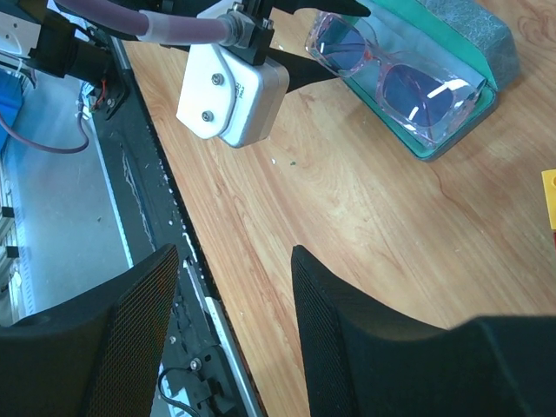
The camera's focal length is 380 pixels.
* **lateral correction for the case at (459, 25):** right
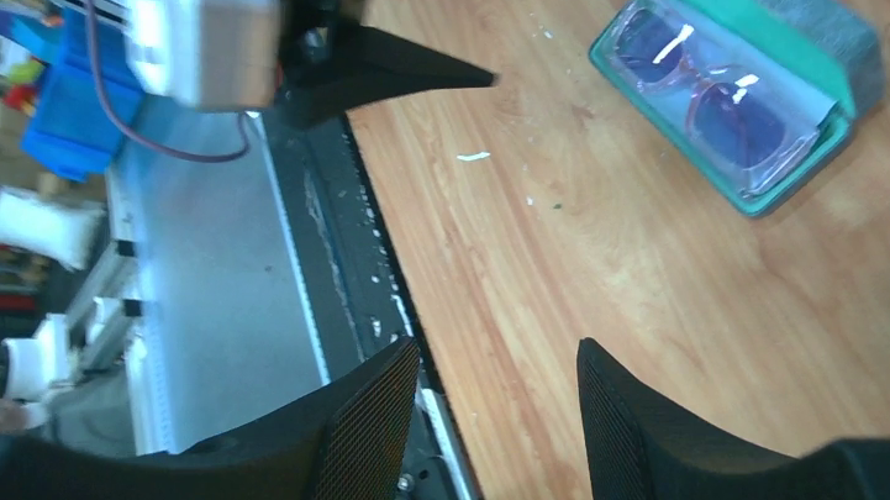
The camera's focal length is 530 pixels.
* **lateral correction for the case at (802, 31):** right
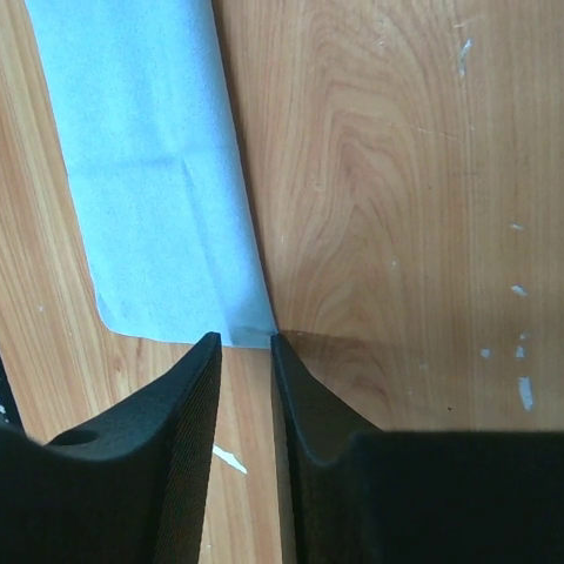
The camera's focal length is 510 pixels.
* **lateral correction for the soft pale blue cloth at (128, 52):** left
